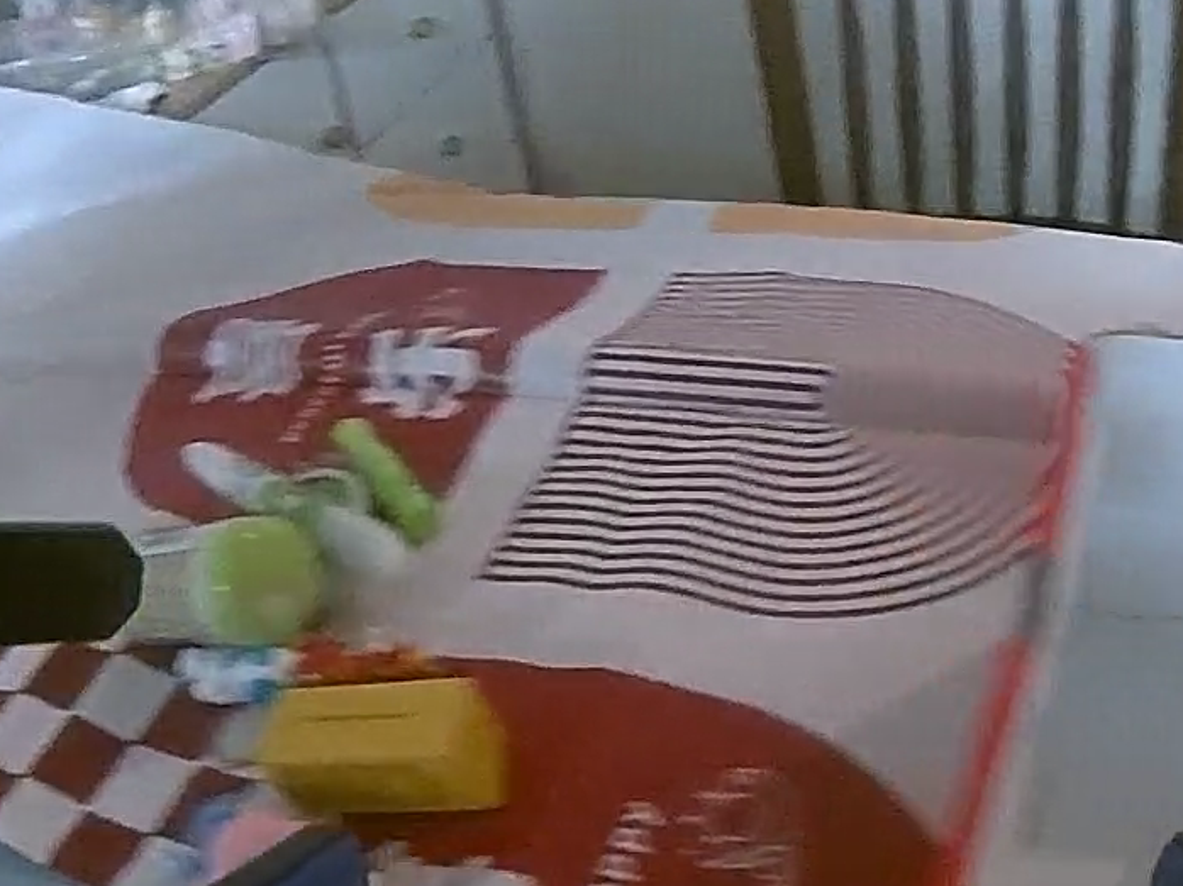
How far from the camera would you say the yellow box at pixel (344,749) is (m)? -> 0.375 m
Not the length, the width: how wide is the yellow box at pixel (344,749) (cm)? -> 4.1 cm
